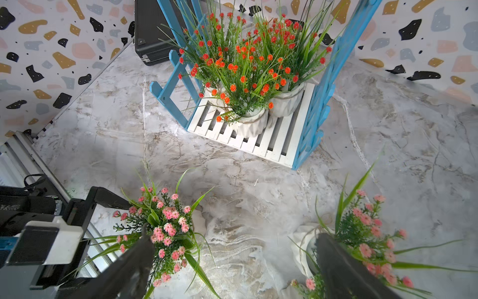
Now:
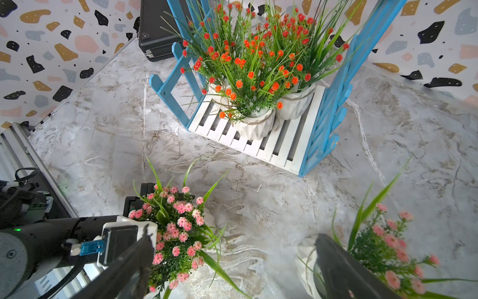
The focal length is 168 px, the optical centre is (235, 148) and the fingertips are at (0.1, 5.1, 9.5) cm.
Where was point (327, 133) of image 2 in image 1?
[314, 129]
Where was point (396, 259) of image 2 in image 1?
[372, 235]
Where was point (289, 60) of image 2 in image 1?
[278, 63]
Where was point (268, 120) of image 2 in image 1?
[262, 119]
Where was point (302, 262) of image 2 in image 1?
[296, 246]
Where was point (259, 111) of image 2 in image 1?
[253, 111]
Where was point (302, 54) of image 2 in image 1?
[289, 57]
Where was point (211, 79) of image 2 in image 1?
[207, 84]
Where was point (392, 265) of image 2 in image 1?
[370, 242]
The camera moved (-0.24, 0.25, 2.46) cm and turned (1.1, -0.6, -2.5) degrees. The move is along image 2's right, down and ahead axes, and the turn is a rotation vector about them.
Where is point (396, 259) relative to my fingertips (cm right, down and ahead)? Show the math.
Match in image 1: (372, 235)
Lens distortion: small
Without the rotation = (372, 235) rotated by (-1.1, 0.6, 2.5) degrees = (372, 246)
Parallax in x = 372 − 396 = -24 px
Pixels from centre = 372 − 235 = 137 px
Depth = (focal length × move right − pixels from centre × move ahead) / parallax = (168 × (-0.24) − 137 × 2.46) / (-24) = (-40.32 − 337.02) / (-24) = -377.34 / (-24) = 15.7 cm
Right of the camera ≈ 15.1 cm
Down from the camera ≈ 9.7 cm
From the fingertips = (right, down, depth) − fingertips = (15.1, 9.7, 15.7) − (0.1, 5.1, 9.5) = (15.0, 4.6, 6.2) cm
Is that point where the fingertips would close? no
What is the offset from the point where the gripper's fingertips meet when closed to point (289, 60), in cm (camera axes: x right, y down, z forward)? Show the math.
Match in image 1: (278, 63)
Lens distortion: small
Without the rotation = (278, 63) rotated by (-1.1, 0.6, 2.5) degrees = (283, 69)
Parallax in y = 69 − 60 = 9 px, too small to triangulate
Depth by eye ≈ 25.1 cm
Right of the camera ≈ 8.1 cm
Down from the camera ≈ -12.3 cm
From the fingertips = (right, down, depth) − fingertips = (8.1, -12.3, 25.1) − (0.1, 5.1, 9.5) = (8.0, -17.4, 15.6) cm
Is that point where the fingertips would close? no
